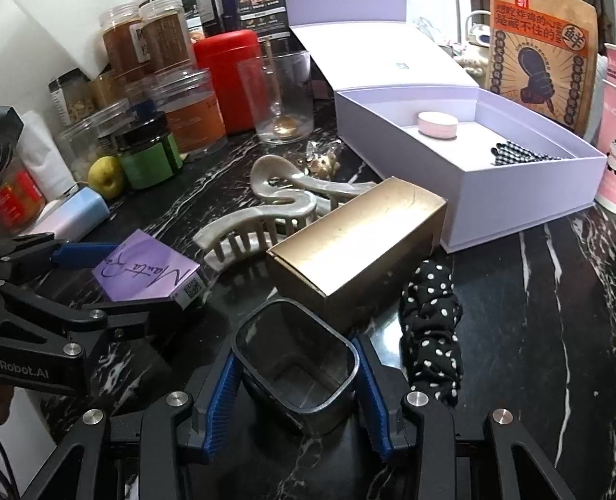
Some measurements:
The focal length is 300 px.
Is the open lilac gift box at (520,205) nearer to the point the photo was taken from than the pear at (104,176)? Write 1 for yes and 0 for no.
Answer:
1
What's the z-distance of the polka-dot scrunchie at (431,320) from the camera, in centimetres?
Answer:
11.7 cm.
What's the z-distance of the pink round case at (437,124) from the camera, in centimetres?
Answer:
29.8 cm.
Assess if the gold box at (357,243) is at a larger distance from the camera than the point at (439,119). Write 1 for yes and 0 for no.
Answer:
0
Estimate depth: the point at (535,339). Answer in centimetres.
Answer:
12.3 cm.
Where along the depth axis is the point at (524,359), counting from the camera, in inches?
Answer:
4.6 in.
